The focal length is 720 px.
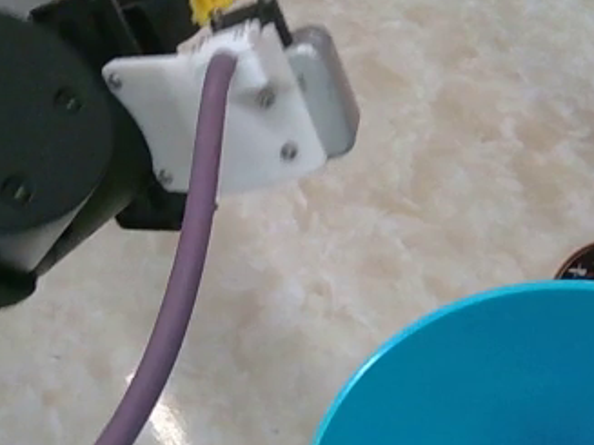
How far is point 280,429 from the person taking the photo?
0.474 m

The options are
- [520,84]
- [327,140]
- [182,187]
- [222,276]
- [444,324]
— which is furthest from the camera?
[520,84]

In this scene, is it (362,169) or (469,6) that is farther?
(469,6)

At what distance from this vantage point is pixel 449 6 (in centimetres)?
70.3

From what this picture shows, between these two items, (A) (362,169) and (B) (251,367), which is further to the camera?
(A) (362,169)

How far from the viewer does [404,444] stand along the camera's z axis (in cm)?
11.9

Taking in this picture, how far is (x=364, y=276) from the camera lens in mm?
538

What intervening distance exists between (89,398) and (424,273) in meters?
0.257

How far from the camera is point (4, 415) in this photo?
477 millimetres

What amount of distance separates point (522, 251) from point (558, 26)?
265mm

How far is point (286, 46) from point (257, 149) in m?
0.036

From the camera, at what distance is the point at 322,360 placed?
501 mm

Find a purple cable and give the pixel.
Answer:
(186,246)

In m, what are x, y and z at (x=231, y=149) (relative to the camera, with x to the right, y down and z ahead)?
(-0.022, -0.025, 0.243)

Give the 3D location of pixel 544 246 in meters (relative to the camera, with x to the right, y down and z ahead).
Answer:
(0.192, 0.018, 0.556)

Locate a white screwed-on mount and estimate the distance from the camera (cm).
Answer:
(282,118), 23.5 cm

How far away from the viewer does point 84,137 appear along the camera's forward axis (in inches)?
6.79

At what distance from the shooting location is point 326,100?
0.234 meters

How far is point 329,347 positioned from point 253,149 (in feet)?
0.952
